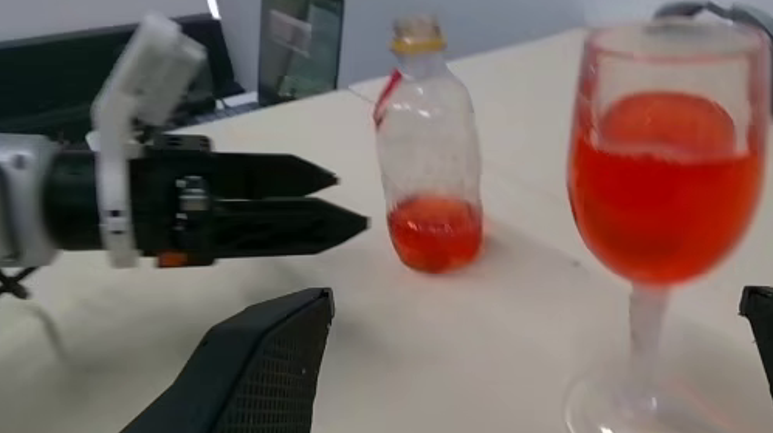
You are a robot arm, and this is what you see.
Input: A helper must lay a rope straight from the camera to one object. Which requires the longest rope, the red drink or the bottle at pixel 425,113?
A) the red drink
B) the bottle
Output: B
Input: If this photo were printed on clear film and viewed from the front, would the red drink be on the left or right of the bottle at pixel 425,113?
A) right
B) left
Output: A
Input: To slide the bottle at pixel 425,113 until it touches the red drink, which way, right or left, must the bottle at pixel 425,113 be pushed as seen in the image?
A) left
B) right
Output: B
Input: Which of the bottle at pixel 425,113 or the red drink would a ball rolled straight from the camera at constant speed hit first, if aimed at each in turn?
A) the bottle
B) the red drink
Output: B
